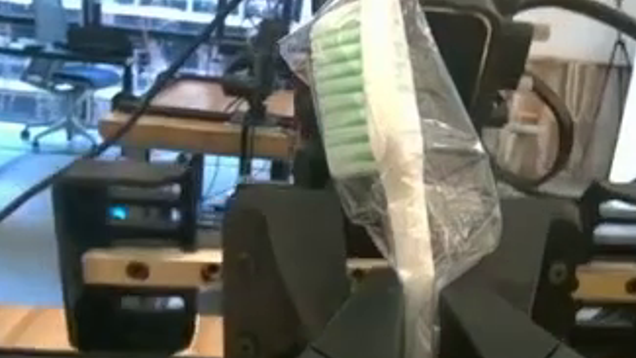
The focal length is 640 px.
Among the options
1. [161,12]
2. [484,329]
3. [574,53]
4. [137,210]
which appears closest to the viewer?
[484,329]

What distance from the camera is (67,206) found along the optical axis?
17.1 centimetres

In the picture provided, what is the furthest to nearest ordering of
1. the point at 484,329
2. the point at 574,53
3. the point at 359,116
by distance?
the point at 574,53
the point at 359,116
the point at 484,329

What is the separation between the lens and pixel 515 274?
14.9cm

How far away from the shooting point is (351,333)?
7.8 centimetres

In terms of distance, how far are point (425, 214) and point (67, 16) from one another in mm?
4485

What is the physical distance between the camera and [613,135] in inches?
198.25

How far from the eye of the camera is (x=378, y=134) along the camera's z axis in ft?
0.314

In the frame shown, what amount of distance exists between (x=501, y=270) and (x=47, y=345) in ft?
1.828

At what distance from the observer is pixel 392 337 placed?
0.077 meters

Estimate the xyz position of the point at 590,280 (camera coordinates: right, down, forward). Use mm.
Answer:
(78, 29, 177)

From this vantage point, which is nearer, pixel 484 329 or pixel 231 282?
pixel 484 329

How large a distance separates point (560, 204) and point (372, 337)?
0.103m

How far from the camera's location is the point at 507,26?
17.3 centimetres

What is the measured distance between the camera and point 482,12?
166 millimetres

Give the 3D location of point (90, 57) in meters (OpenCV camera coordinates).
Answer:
(-1.370, -0.737, 3.943)

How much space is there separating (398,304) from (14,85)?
456.1cm

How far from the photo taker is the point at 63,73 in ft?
13.315

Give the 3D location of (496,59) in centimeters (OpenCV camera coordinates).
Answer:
(5.0, -3.4, 17.6)

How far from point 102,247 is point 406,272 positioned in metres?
0.111

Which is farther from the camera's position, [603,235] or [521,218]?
[603,235]

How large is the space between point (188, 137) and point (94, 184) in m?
1.541

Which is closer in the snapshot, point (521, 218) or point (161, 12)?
point (521, 218)
